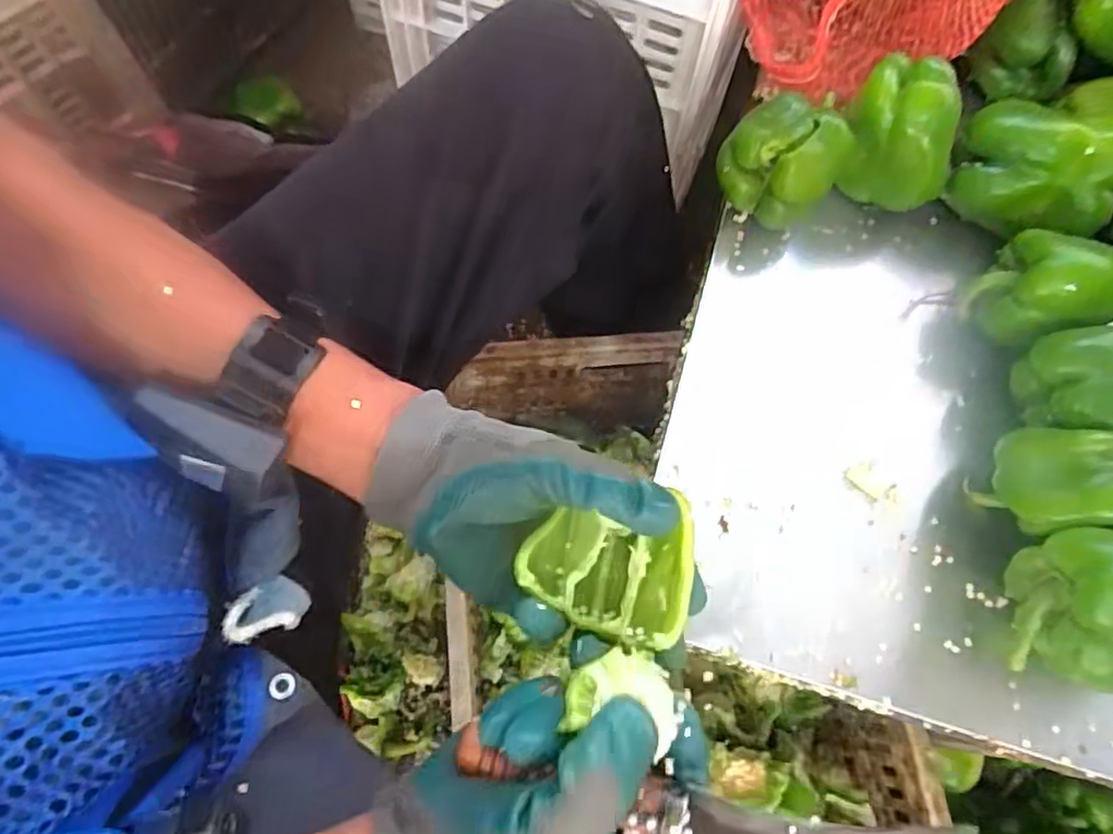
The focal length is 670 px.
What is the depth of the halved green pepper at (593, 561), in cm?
33.7
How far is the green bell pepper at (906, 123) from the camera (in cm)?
47.9
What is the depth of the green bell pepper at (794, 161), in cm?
48.8
